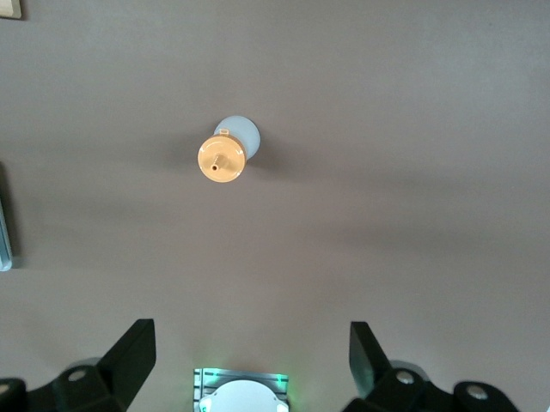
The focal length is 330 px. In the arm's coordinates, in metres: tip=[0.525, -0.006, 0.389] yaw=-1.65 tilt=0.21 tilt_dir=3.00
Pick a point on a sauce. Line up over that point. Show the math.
Sauce: pixel (225, 157)
Spot straight below the gripper: (270, 167)
Offset right in the picture: about -0.047 m
Offset up in the picture: about 0.045 m
Picture right, in the arm's axes = (cos(yaw), sin(yaw)) = (cos(-1.65), sin(-1.65)) = (-0.079, -0.997)
Picture up, in the arm's axes = (-sin(yaw), cos(yaw)) = (0.997, -0.079)
Move = offset right * picture right + offset up * picture up = -0.047 * (-0.079, -0.997) + 0.045 * (0.997, -0.079) = (0.049, 0.043) m
New position = tip + move = (0.525, -0.006) + (0.049, 0.043) = (0.574, 0.037) m
Length of the move = sqrt(0.049^2 + 0.043^2) = 0.065 m
Lined up before the move (within 0.02 m)? 0.065 >= 0.02, so no
